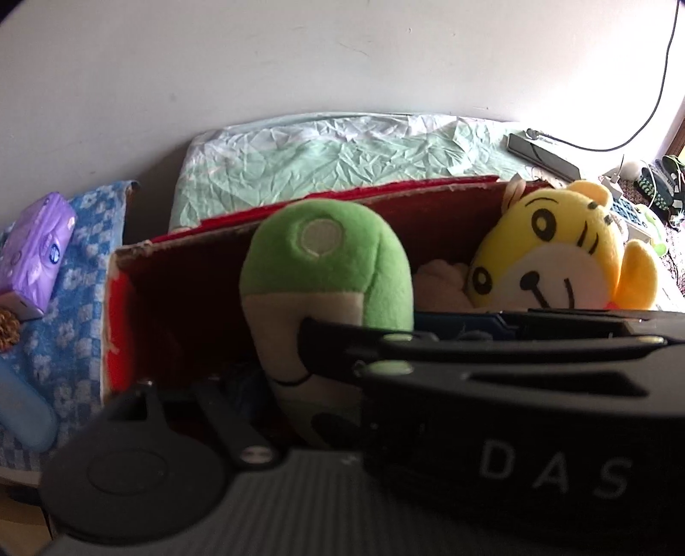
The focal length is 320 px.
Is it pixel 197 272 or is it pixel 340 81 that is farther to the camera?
pixel 340 81

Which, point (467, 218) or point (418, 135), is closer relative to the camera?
point (467, 218)

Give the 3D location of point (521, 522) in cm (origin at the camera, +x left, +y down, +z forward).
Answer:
(-3.0, 4.2, 3.9)

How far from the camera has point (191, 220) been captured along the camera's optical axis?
31.5cm

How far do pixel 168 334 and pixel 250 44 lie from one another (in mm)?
412

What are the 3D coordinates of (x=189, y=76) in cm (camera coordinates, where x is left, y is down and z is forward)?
(24.1, -30.6, 34.9)

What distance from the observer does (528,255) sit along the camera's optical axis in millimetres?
162

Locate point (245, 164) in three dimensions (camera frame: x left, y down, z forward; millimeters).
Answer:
(142, -157, 382)

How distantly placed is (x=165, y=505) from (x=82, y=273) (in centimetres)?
36.3

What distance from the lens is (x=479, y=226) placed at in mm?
203

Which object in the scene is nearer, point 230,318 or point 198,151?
point 230,318

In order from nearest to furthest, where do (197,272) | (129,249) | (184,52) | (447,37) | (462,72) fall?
(129,249), (197,272), (184,52), (447,37), (462,72)

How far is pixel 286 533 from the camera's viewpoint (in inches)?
1.57

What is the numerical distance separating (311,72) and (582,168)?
0.555 metres

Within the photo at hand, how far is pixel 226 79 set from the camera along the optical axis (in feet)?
1.237

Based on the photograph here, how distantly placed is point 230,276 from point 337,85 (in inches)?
16.65

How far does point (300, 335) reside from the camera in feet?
0.343

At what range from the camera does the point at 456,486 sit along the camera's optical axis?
5.0cm

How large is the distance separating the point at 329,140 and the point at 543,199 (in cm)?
34.5

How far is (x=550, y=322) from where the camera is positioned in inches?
4.00

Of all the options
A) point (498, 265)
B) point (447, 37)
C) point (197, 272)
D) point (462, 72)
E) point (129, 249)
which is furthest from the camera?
point (462, 72)

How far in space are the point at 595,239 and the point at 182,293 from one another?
0.758 ft

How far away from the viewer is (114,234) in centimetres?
30.9
